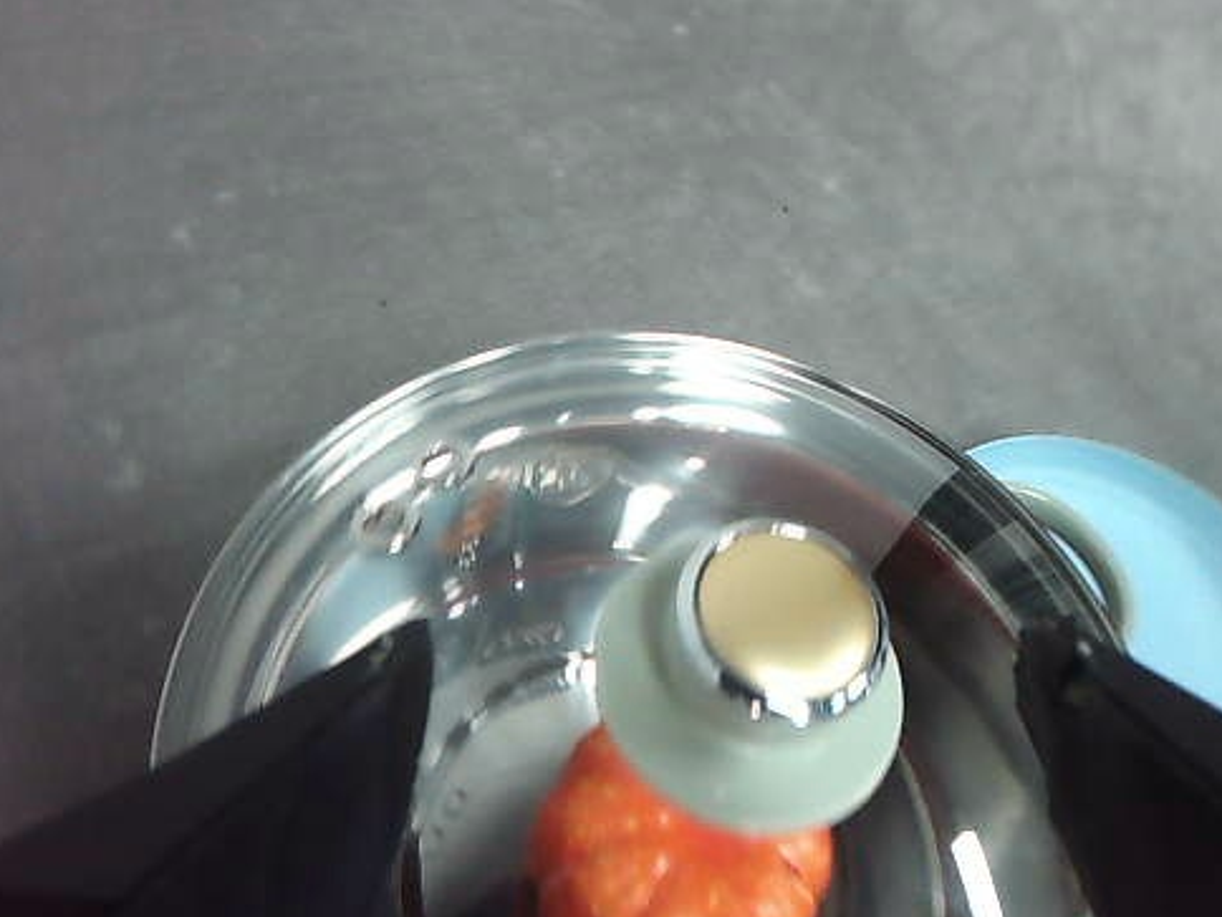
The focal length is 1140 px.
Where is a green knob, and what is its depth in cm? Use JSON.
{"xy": [773, 658], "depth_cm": 22.7}
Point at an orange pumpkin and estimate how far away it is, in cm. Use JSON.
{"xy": [672, 915], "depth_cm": 26.2}
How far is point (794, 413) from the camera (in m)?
0.355
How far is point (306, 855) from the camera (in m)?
0.099
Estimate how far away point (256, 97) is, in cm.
56.8
